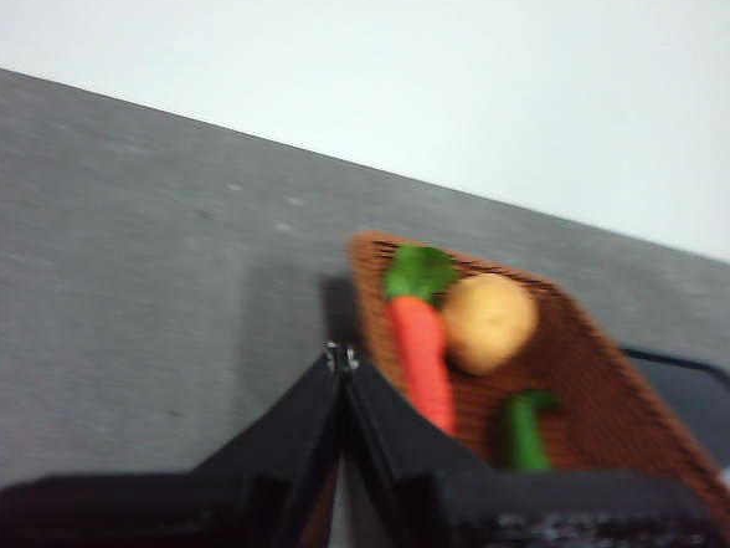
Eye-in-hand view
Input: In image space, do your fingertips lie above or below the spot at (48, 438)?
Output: Above.
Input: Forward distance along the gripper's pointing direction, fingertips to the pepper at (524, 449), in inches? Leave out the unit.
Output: 5.0
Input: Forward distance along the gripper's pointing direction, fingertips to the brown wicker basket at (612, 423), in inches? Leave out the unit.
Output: 7.1
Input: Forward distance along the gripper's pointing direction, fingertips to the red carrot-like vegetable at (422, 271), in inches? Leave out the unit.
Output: 9.8
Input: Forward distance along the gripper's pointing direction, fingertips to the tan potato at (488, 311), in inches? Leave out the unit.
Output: 8.5
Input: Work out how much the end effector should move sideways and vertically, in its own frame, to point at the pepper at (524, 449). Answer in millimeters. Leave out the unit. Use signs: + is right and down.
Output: [+96, +131]
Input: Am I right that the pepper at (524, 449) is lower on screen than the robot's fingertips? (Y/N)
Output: Y.
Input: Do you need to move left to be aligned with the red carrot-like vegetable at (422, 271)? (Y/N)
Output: N.
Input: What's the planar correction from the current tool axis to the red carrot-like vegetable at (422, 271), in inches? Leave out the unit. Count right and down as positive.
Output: [+2.2, +3.2]
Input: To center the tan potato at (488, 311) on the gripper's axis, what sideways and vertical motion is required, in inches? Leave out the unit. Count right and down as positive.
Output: [+3.8, +3.7]
